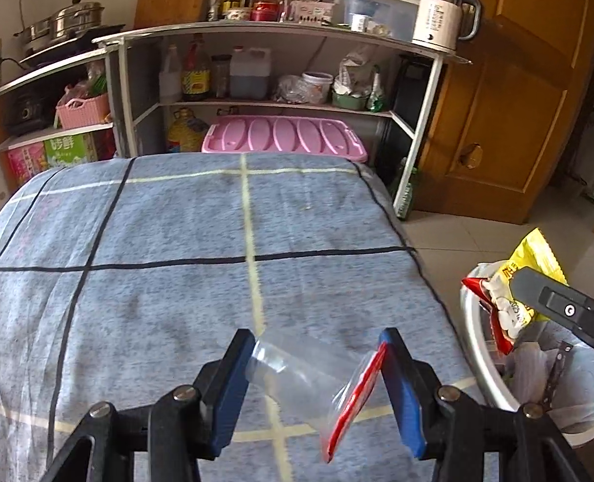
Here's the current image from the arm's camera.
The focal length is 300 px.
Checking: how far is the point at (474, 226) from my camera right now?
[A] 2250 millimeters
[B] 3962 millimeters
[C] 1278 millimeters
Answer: C
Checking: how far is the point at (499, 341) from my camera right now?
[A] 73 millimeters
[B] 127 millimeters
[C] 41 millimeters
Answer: B
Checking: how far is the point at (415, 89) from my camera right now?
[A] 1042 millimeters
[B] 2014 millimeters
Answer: A
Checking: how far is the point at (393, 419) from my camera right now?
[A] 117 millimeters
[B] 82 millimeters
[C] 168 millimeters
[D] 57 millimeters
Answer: C
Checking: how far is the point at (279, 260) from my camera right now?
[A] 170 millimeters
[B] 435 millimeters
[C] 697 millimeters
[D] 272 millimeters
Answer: D
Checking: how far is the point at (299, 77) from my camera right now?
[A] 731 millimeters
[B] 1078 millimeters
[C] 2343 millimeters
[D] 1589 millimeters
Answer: B
